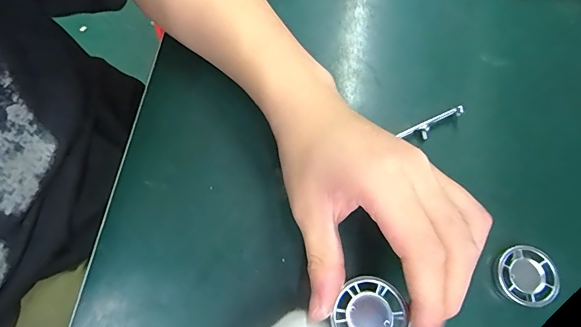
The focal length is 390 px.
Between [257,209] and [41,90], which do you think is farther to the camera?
[41,90]

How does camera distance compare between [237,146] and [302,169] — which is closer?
[302,169]

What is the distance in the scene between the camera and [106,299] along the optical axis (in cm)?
27.1

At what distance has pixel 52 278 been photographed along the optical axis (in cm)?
35.8

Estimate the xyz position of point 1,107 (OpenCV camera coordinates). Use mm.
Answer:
(-219, -43, 298)

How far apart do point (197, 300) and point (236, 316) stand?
30 mm

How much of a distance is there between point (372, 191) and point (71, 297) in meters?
0.320

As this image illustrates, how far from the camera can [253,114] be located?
1.033 ft

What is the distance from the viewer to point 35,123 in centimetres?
33.3

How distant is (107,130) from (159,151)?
123mm

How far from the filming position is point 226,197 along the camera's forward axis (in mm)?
296

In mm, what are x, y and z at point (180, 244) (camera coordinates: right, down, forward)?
(-80, 59, 285)

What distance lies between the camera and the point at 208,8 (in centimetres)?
26.5

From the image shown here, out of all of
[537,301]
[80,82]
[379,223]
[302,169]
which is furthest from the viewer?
[80,82]

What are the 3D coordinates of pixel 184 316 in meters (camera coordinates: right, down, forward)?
(-0.074, 0.107, 0.275)

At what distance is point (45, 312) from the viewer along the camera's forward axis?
359 mm

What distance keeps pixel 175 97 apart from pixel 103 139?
0.118 meters

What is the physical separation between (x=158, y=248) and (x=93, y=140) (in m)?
0.162

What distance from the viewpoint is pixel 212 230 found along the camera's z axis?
287 mm

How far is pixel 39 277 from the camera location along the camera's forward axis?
349 mm

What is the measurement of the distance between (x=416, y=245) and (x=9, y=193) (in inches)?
12.33

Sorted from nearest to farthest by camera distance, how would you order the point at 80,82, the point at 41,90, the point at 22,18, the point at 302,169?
the point at 302,169 < the point at 22,18 < the point at 41,90 < the point at 80,82
